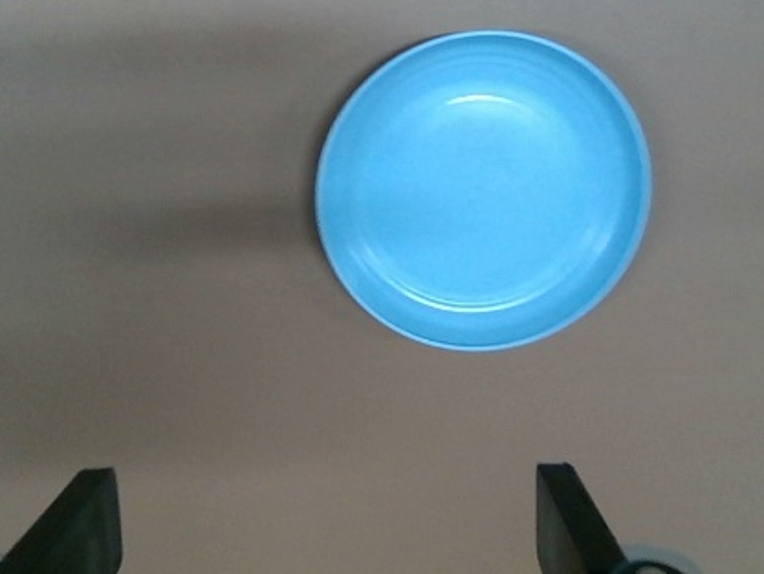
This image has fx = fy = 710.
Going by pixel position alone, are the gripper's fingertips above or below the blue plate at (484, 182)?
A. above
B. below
B
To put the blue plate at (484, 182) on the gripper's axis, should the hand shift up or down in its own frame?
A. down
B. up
B
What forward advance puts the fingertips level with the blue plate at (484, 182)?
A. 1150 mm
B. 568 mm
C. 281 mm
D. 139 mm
C
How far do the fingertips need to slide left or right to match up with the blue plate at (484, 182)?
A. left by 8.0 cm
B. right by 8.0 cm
B
